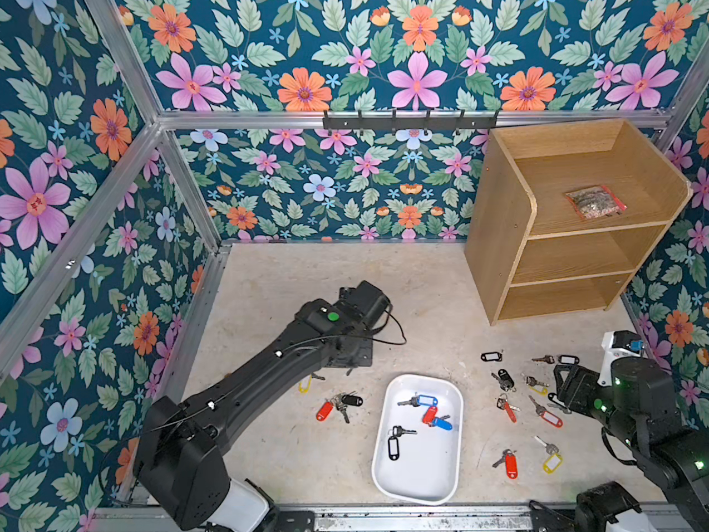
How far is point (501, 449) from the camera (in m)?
0.855
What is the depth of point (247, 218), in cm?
120.2
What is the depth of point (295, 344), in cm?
52.1
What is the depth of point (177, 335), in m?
1.083
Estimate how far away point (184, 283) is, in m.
1.124
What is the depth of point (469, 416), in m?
0.900
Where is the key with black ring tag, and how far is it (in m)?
(506, 382), 0.938 m
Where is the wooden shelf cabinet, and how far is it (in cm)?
(526, 245), 81.4 cm
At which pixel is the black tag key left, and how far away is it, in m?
(341, 401), 0.909 m
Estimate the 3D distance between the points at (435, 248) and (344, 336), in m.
0.708
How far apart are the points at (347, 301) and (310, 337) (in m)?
0.125
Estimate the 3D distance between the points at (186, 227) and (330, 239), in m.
0.402
